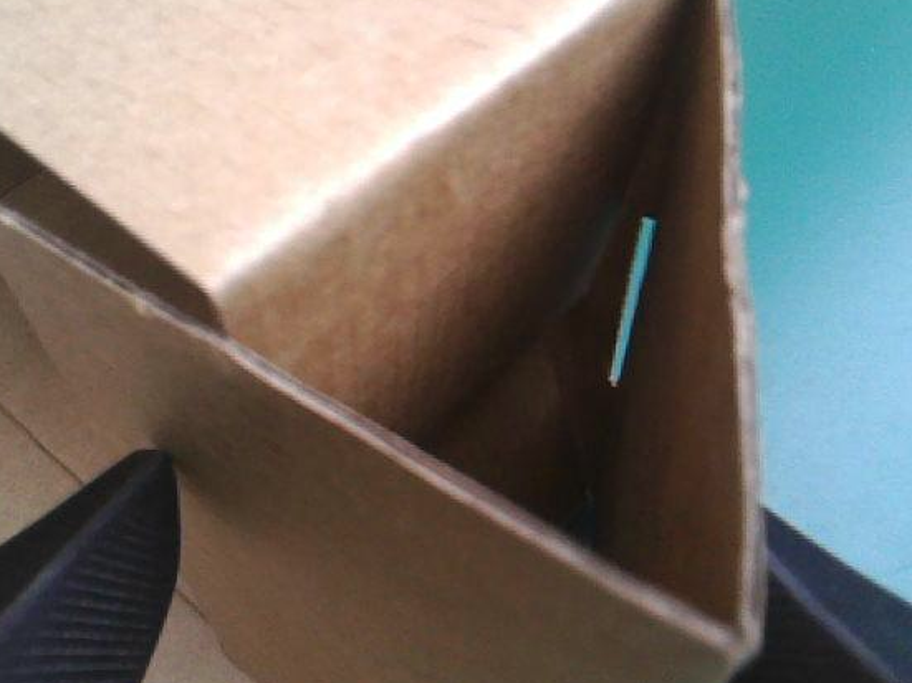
Question: Should the end effector go left or right so it's aligned with the box seen at column 305, row 202?
Answer: The side of the gripper that the box seen at column 305, row 202 is on is the left.

